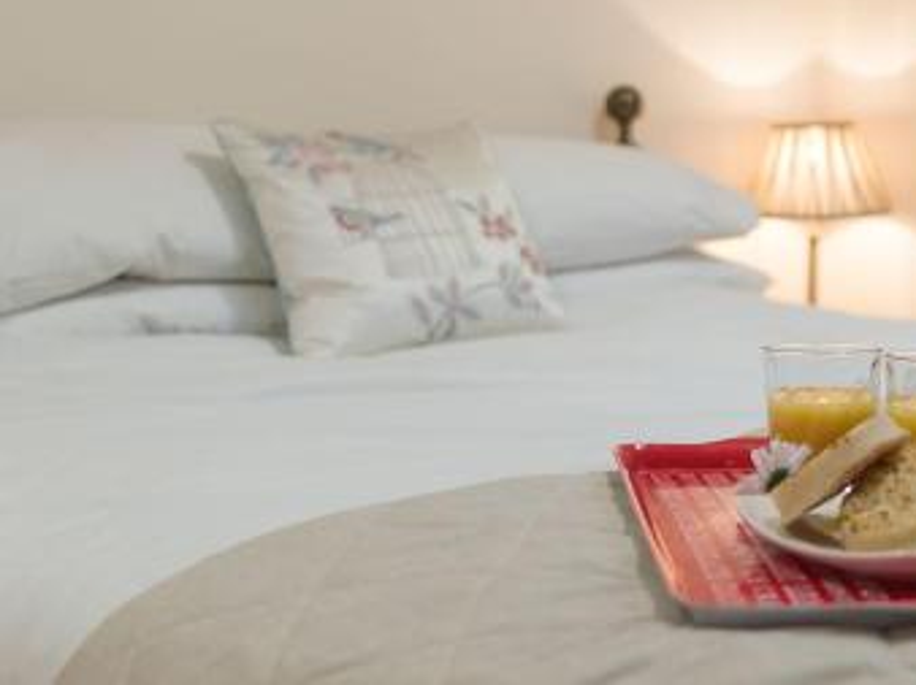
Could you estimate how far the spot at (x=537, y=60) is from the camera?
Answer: approx. 3.24 m
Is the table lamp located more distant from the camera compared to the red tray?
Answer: yes
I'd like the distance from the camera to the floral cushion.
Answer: approx. 2.25 m
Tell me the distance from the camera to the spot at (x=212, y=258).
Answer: approx. 2.28 m
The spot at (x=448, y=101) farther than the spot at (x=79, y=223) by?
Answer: approx. 0.93 m
